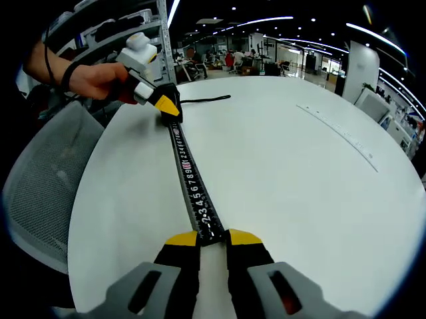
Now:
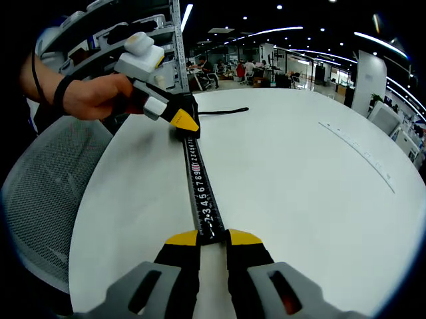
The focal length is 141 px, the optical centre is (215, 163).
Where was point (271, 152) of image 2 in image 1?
[248, 132]
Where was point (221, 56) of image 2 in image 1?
[209, 46]
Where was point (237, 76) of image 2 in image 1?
[226, 66]
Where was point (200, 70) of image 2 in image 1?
[188, 61]
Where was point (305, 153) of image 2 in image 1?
[281, 133]
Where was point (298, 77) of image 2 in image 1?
[288, 66]
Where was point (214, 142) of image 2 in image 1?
[197, 126]
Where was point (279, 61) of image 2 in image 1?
[268, 50]
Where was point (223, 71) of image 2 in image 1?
[212, 61]
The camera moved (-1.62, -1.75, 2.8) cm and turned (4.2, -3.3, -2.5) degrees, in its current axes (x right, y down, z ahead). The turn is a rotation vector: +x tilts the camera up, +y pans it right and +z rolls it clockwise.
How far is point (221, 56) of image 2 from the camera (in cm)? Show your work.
Match in image 1: (209, 46)
Lens distortion: too large to triangulate
Depth by eye ≈ 478.2 cm
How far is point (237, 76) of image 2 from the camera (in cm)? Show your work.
Match in image 1: (226, 66)
Lens distortion: too large to triangulate
Depth by eye ≈ 458.5 cm
